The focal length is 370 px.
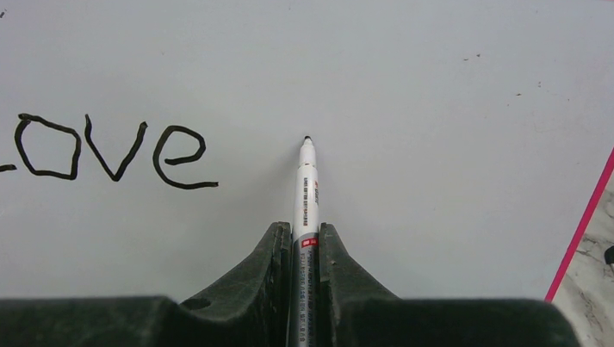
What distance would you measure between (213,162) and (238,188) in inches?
0.78

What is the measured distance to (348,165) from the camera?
208mm

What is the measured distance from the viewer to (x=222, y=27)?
178 millimetres

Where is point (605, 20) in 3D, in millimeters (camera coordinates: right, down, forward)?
(152, -78, 185)

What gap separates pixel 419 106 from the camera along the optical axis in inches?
7.77

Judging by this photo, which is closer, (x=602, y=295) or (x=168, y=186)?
(x=168, y=186)

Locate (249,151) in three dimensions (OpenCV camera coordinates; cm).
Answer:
(-3.1, -1.1, 20.2)

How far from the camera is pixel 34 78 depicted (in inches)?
7.16

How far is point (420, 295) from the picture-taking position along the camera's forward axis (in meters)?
0.250

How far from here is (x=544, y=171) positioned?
217 mm

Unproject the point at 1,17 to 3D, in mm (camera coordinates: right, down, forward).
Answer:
(-136, -69, 171)

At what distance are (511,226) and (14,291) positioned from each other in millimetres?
310

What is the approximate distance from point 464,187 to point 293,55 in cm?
12.4

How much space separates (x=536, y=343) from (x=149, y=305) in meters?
0.035

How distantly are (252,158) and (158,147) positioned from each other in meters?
0.049

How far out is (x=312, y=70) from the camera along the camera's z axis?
0.187m

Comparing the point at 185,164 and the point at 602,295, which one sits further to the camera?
the point at 602,295

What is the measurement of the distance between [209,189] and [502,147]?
0.550ft

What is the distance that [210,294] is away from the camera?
0.268ft

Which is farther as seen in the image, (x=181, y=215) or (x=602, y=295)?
(x=602, y=295)

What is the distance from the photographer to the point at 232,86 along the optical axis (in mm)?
188
